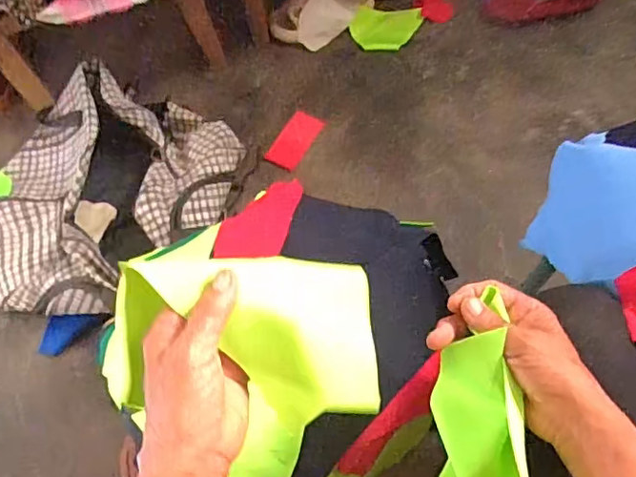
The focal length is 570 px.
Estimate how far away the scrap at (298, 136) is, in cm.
110.0
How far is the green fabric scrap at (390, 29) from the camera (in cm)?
118.7
